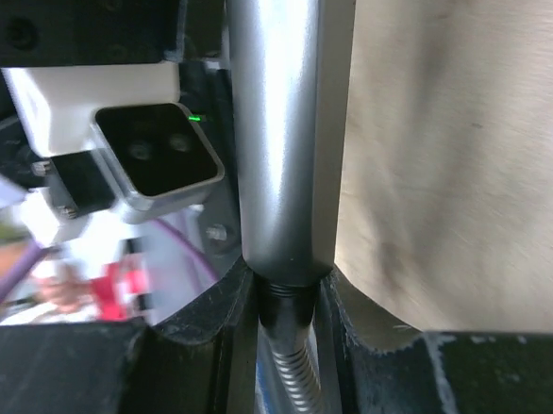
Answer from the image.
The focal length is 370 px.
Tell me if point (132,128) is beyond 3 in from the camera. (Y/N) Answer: Y
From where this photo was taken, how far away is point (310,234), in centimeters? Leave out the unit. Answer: 10.0
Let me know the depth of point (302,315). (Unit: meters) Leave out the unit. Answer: 0.117
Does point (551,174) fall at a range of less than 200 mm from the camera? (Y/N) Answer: Y
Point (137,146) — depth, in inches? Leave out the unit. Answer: 5.6
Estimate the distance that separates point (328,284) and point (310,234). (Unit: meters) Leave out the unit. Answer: 0.016
